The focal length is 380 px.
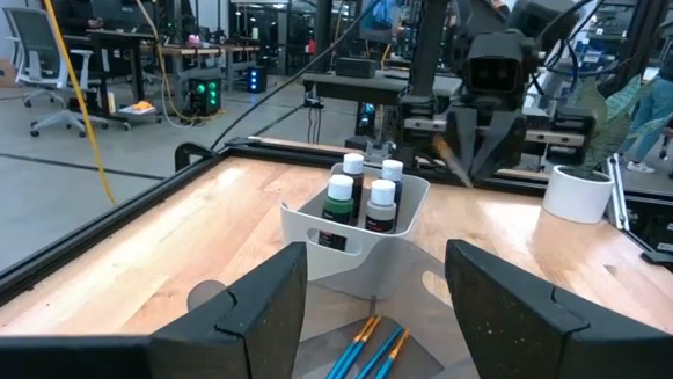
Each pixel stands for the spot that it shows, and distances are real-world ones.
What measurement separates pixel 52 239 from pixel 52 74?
7.611ft

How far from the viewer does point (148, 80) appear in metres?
4.478

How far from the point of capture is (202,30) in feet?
15.117

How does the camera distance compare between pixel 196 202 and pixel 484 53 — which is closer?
pixel 484 53

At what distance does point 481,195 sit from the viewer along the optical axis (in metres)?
0.707

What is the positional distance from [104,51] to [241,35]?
1.758 m

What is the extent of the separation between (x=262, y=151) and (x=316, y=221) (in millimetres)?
460

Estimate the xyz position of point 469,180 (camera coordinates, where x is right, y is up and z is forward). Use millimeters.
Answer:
(117, 8, 328)

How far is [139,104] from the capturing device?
3.912 metres

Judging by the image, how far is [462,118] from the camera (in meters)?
0.357

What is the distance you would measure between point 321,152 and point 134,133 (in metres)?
3.432

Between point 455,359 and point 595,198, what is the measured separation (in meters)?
0.470

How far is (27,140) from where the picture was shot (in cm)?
318.4

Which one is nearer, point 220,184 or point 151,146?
point 220,184

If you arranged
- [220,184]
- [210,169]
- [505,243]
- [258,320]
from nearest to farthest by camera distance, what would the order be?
[258,320] < [505,243] < [220,184] < [210,169]

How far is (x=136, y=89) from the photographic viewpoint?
396.1 centimetres

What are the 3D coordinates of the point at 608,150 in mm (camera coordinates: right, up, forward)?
(445, 65, 604)

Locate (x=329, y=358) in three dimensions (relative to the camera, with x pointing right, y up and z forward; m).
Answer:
(-0.006, -0.141, 0.314)

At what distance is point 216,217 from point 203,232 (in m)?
0.045

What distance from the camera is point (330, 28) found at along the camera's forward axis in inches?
44.80

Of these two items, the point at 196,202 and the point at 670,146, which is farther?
the point at 670,146

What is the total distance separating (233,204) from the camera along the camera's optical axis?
1.874 feet

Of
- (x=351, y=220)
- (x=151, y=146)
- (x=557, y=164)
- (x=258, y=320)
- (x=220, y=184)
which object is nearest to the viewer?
(x=258, y=320)
